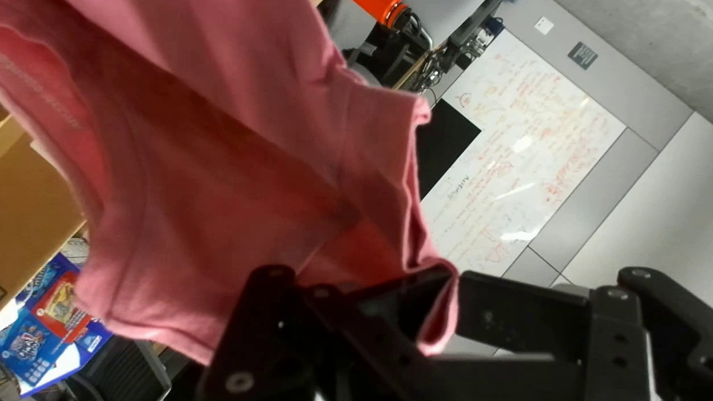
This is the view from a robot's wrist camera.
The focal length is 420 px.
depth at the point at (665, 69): 120.1 in.
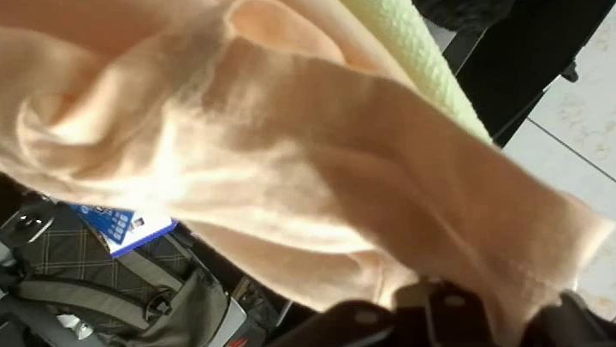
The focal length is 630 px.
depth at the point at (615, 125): 106.0 in.
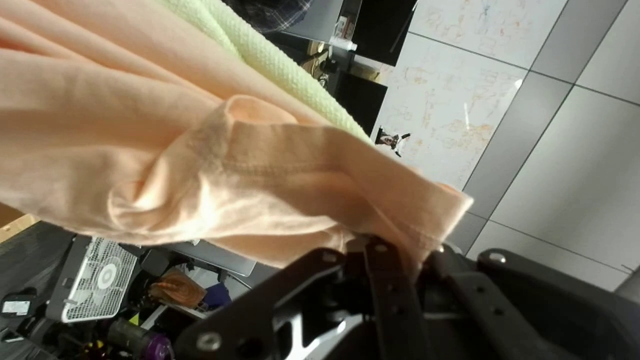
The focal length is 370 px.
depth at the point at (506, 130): 110.2 in.
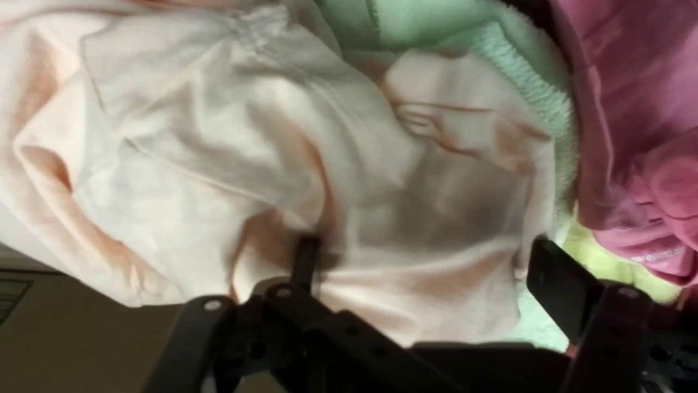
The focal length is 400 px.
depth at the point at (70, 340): 9.7 in.
